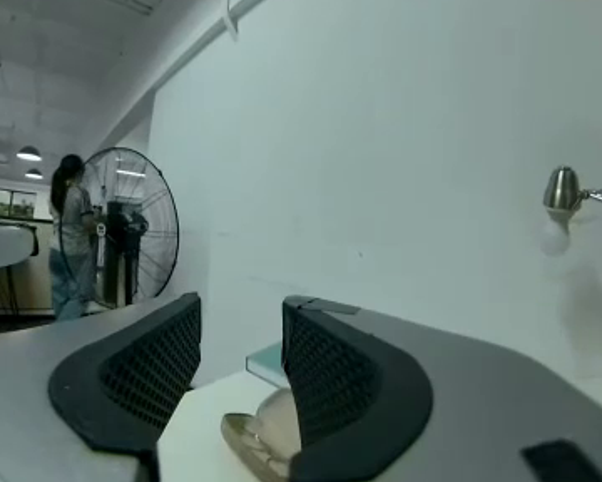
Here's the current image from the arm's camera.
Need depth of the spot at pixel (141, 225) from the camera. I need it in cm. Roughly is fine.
About 104 centimeters.
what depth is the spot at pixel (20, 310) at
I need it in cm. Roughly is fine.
About 142 centimeters.
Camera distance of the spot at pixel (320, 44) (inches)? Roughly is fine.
About 27 inches.
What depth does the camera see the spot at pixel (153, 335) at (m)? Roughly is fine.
About 0.08 meters.
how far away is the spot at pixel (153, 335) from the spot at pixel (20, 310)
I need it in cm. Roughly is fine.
About 274 centimeters.
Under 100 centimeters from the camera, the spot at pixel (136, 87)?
No.
